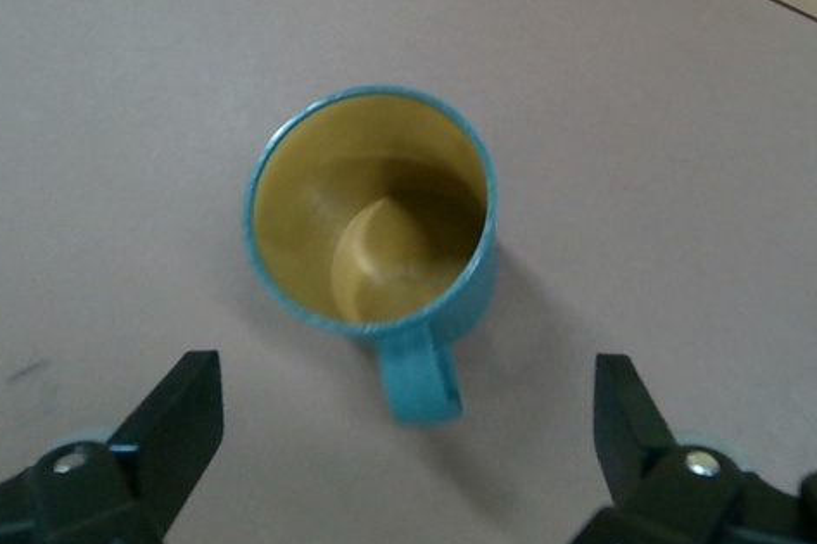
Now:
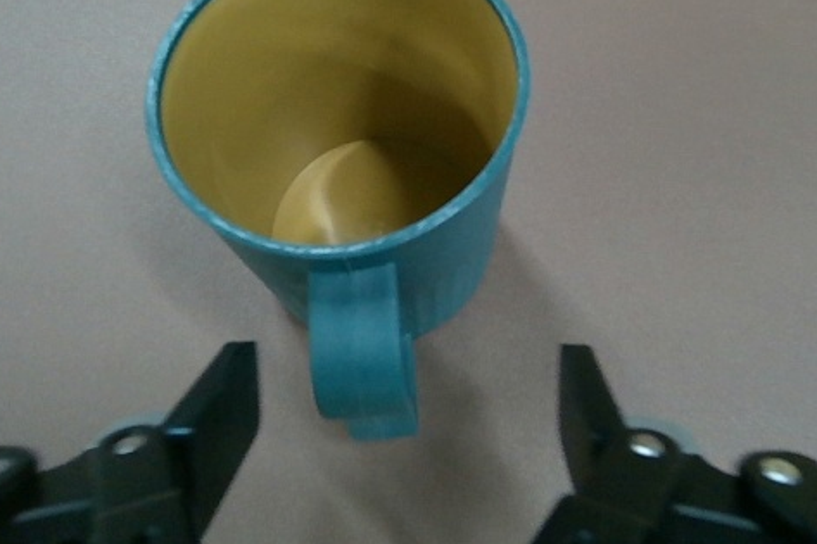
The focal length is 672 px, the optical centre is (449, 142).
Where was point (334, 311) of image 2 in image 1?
[393, 358]
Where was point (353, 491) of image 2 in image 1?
[425, 460]
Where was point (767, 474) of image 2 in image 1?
on the gripper
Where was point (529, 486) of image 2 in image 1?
[547, 437]
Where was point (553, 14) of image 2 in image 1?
[517, 62]
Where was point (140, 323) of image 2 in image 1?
[250, 366]
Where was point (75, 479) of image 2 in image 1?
on the gripper
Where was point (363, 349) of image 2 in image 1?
[415, 382]
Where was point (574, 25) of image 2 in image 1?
[535, 69]
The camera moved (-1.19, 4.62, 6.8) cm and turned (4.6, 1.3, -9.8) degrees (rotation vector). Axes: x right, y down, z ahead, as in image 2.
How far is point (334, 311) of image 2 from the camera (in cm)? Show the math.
Same point in image 1: (393, 358)
Lens distortion: small
With the camera's turn undone = (393, 358) rotated by (-4.6, -1.3, 9.8) degrees = (334, 405)
Parallax in y = 405 - 311 = 94 px
Pixels from centre = 405 - 142 = 263 px
Depth = (focal length * move down - pixels from centre * move ahead) / parallax = (672 * 4.62 - 263 * 6.8) / 94 = (3104.64 - 1788.4) / 94 = 1316.24 / 94 = 14.0 cm
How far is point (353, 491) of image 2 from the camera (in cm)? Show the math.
Same point in image 1: (425, 460)
Lens distortion: small
With the camera's turn undone = (425, 460) rotated by (-4.6, -1.3, 9.8) degrees = (347, 519)
Parallax in y = 519 - 491 = 28 px
Pixels from centre = 519 - 142 = 377 px
Depth = (focal length * move down - pixels from centre * move ahead) / parallax = (672 * 4.62 - 377 * 6.8) / 28 = (3104.64 - 2563.6) / 28 = 541.04 / 28 = 19.3 cm
